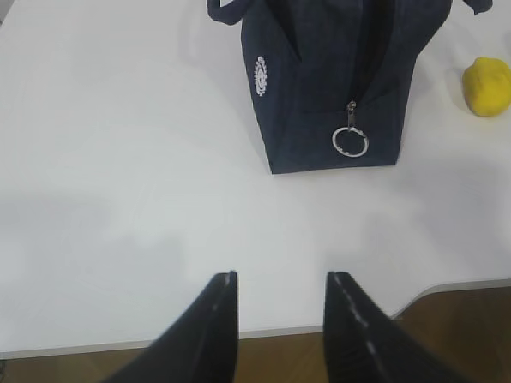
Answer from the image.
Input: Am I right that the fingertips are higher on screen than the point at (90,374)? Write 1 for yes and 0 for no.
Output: 1.
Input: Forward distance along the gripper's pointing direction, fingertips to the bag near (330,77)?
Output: 23.1 centimeters.
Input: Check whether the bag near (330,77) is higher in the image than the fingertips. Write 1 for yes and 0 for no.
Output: 1.
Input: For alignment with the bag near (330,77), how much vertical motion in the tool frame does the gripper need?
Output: Up 4.2 centimeters.
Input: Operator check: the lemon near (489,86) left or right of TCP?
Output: Right.
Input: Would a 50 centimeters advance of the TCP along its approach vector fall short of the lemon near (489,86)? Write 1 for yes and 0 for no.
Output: 0
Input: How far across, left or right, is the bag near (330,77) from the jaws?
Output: Right 3.8 centimeters.
